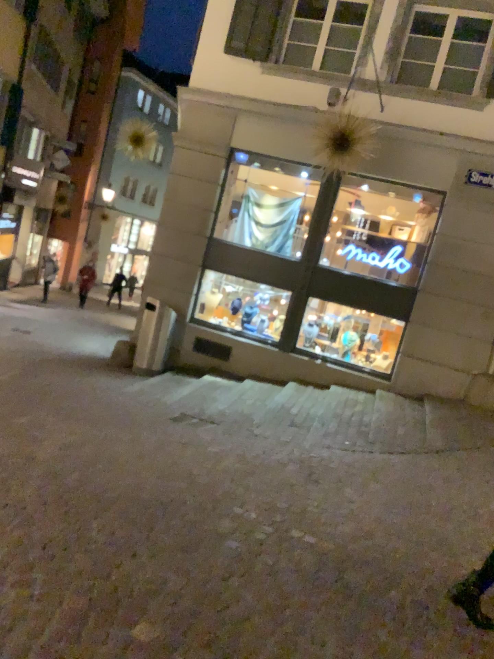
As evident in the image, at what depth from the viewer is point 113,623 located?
2139mm

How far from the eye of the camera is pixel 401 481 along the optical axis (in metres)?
4.62

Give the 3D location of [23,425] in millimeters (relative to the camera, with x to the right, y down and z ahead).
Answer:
(-1796, 824, 4449)

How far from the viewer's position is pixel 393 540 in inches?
134

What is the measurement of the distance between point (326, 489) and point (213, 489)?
921 mm

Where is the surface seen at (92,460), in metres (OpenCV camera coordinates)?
(-1.10, 0.99, 3.96)

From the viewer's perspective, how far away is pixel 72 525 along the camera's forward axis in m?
2.91

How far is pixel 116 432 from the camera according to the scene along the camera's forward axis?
188 inches

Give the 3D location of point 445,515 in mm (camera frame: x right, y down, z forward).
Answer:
(1433, 1386, 3980)

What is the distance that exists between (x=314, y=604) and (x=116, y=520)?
3.88 feet

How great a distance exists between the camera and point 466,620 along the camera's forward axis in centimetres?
255

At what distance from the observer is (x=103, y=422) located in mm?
4996

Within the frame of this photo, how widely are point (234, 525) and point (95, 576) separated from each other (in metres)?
1.01

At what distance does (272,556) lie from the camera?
2920 mm

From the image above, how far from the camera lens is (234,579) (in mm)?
2607
